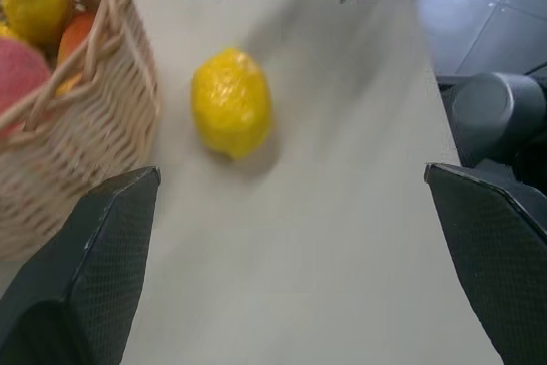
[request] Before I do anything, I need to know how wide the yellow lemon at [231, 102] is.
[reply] roughly 4.9cm
